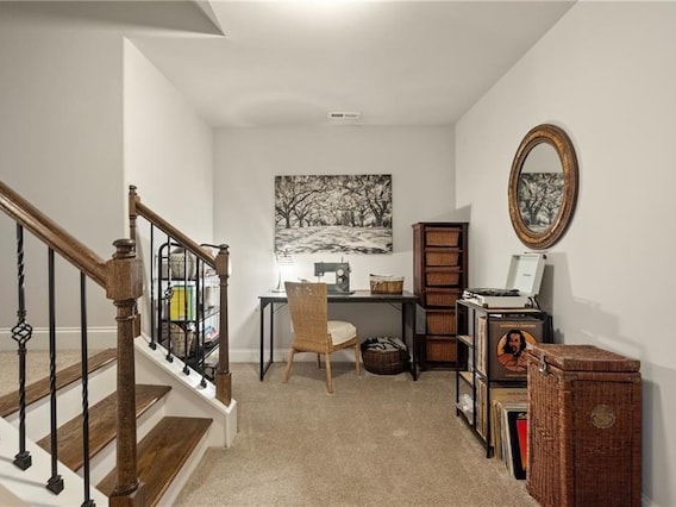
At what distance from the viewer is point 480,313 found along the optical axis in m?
2.47

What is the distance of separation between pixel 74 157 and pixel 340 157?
257 centimetres

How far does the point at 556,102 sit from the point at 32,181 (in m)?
3.30

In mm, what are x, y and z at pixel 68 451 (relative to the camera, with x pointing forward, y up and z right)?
(1534, -787, -1072)

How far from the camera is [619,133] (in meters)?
1.92

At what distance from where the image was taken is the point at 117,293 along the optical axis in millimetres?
1199

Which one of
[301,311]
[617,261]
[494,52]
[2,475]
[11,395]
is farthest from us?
[301,311]

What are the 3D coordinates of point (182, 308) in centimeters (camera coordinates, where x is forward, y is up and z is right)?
(281, -40, -112)

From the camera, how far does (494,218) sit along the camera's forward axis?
3.34 metres

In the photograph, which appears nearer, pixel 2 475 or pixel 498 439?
pixel 2 475

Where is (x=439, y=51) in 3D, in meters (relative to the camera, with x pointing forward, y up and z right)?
(2.75, 1.40, 0.70)

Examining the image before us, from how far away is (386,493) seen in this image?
1.96 m

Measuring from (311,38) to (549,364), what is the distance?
2.32 metres

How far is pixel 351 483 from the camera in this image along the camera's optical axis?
6.68ft

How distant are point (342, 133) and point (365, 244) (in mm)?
1240

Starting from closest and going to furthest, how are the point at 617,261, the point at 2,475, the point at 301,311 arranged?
the point at 2,475 < the point at 617,261 < the point at 301,311

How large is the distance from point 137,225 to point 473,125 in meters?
3.08

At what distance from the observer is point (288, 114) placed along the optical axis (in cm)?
393

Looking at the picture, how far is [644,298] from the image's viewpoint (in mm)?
1768

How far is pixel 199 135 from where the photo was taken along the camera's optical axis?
3880 millimetres

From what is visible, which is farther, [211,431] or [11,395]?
[211,431]

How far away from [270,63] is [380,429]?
2691mm

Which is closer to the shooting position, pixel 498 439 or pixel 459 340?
pixel 498 439
